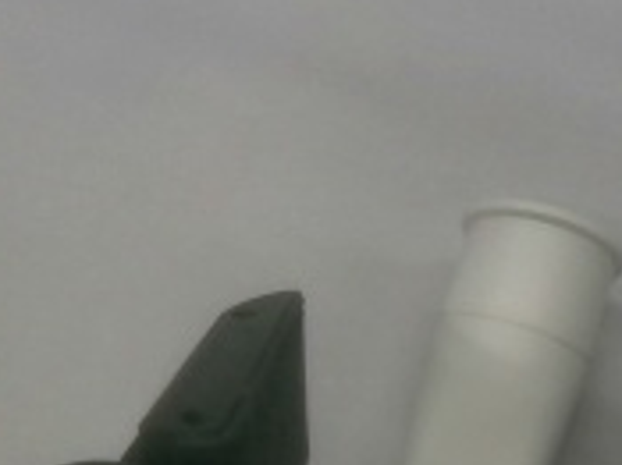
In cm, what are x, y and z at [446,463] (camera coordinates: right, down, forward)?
(1.9, 3.2, 10.3)

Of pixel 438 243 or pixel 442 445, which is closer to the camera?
pixel 442 445

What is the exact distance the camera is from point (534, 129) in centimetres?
14.6

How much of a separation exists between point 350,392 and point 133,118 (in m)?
0.076

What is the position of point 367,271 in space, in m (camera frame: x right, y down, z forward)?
(0.011, 0.007, 0.142)

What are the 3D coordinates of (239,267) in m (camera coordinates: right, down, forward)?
(-0.013, 0.007, 0.148)

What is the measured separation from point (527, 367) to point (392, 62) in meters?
0.078

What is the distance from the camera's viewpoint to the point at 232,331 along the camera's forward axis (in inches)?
3.48

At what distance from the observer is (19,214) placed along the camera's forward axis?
165 millimetres

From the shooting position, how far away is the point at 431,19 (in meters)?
0.162

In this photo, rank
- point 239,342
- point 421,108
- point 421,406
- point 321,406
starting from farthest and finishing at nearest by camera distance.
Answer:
point 421,108, point 321,406, point 421,406, point 239,342

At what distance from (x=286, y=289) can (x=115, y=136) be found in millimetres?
52

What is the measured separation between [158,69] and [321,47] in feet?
0.116

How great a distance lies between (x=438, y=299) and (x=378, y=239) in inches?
0.66

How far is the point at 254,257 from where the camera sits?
14.8 cm

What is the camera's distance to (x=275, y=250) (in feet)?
0.486

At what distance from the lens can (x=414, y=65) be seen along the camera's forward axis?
0.158 m

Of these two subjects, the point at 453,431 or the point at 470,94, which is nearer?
the point at 453,431

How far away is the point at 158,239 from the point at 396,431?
6.0cm

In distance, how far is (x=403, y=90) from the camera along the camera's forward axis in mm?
157

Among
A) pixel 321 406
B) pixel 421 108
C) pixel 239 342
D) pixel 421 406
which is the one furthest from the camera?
pixel 421 108

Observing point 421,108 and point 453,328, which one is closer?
point 453,328

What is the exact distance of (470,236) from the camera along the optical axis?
4.63 inches
